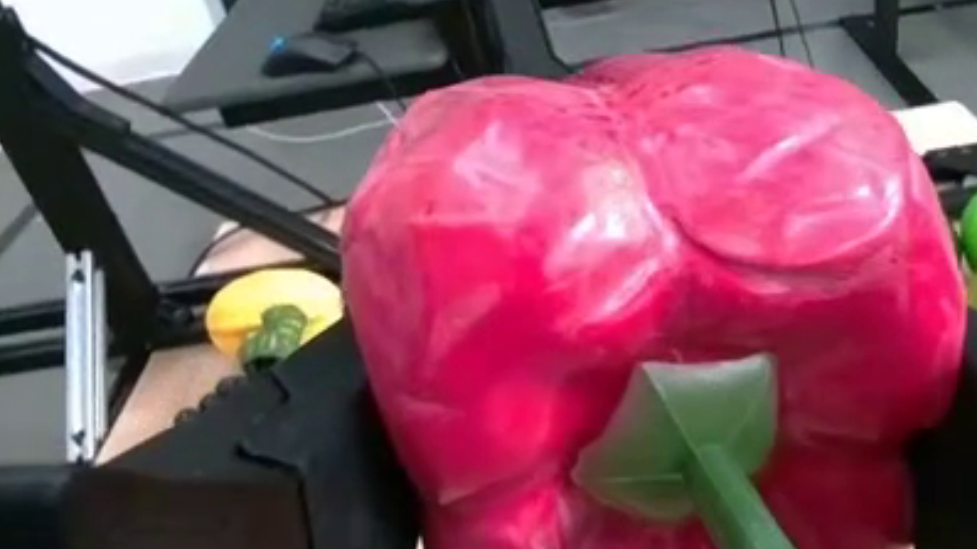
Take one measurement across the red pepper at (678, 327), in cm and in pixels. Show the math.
Actual size ≈ 5.8 cm
Opposite edges: (359, 335), (964, 321)
Apparent size = sqrt((964 - 359)^2 + (335 - 321)^2) = 605 px
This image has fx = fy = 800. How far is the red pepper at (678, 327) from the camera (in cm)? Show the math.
Depth = focal length * actual size / apparent size = 800 * 5.8 / 605 = 7.7 cm
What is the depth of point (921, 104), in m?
2.541
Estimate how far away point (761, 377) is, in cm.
7.4
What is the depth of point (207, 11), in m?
3.472
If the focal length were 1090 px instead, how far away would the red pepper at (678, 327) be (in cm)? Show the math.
Depth = focal length * actual size / apparent size = 1090 * 5.8 / 605 = 10.4 cm
